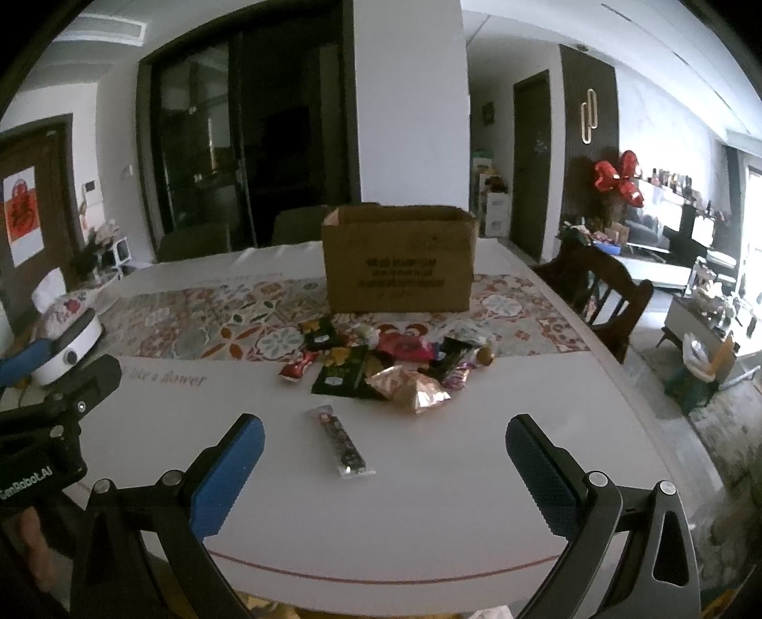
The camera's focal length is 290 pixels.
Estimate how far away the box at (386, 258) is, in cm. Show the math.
Physical size ~ 22.7 cm
Opposite edges: (324, 259), (474, 257)
Apparent size = sqrt((474 - 324)**2 + (259 - 257)**2) = 150 px
Depth = focal length * physical size / apparent size = 290 * 22.7 / 150 = 43.9 cm
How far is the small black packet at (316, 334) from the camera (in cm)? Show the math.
Physical size ~ 4.6 cm
Opposite edges: (304, 338), (335, 330)
Apparent size = sqrt((335 - 304)**2 + (338 - 330)**2) = 32 px
Depth = focal length * physical size / apparent size = 290 * 4.6 / 32 = 41.7 cm
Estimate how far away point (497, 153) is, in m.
3.37
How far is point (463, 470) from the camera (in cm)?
23.9
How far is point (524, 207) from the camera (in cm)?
295.8
